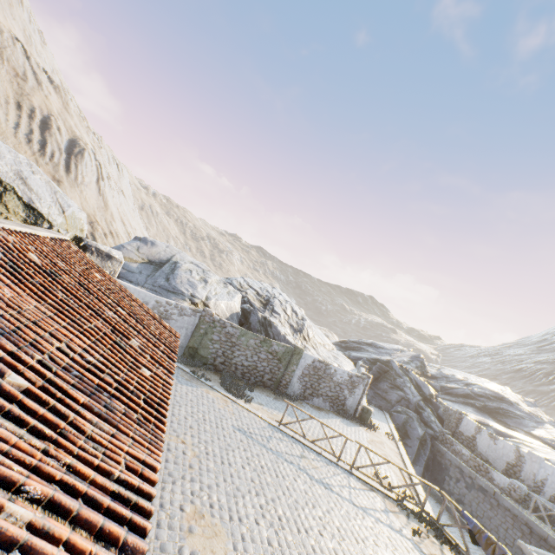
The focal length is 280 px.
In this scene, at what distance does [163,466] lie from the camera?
7566 millimetres

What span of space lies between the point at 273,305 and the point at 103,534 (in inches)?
962

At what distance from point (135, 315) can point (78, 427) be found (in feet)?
14.8

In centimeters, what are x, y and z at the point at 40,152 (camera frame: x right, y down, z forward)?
(-2604, -1376, 3047)

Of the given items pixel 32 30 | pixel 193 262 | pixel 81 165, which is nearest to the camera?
pixel 193 262

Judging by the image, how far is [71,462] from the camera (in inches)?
92.0

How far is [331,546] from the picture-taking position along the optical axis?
292 inches

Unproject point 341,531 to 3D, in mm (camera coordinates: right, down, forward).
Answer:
(1870, 7441, 8141)

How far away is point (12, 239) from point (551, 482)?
2912 cm

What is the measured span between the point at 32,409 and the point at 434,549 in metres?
12.7

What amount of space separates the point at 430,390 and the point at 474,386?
10929 millimetres

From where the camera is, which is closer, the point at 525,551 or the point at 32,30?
the point at 525,551

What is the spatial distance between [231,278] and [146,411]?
81.0ft

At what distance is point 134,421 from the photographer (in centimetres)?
353

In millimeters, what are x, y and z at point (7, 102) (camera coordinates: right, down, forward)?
(-29188, -18881, 29984)

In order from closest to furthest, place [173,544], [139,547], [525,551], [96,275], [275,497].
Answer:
[139,547]
[173,544]
[96,275]
[275,497]
[525,551]

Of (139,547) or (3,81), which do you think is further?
(3,81)

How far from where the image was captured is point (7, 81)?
31.8m

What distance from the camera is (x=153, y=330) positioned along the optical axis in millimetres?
7027

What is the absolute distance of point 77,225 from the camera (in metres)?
15.8

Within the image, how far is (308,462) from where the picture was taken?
11.1 meters

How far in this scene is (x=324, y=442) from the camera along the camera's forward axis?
13.6 m

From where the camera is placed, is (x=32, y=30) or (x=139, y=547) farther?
(x=32, y=30)
